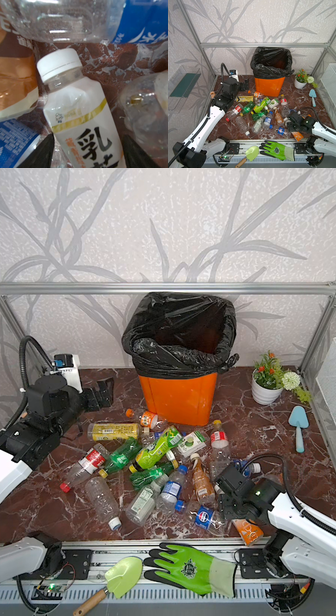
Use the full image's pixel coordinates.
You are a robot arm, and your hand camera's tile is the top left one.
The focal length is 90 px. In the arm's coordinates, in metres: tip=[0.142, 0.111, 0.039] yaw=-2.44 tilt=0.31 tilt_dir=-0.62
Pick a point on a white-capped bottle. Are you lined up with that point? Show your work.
White-capped bottle: at (79, 113)
Where the gripper would land: (86, 138)
Offset right in the image ~ -0.003 m
Offset up in the image ~ 0.034 m
Image right, in the arm's axes = (cos(yaw), sin(yaw)) = (cos(-2.44), sin(-2.44)) = (-0.764, -0.645)
Image up, in the arm's axes = (-sin(yaw), cos(yaw)) = (0.645, -0.764)
Move = offset right * image right + offset up * image up = -0.003 * (-0.764, -0.645) + 0.034 * (0.645, -0.764) = (0.024, -0.024) m
Target = tip + move = (0.142, 0.111) + (0.024, -0.024) = (0.166, 0.087) m
Distance to move = sqrt(0.024**2 + (-0.024)**2) = 0.034 m
Lined up (within 0.02 m)? 0.034 >= 0.02, so no
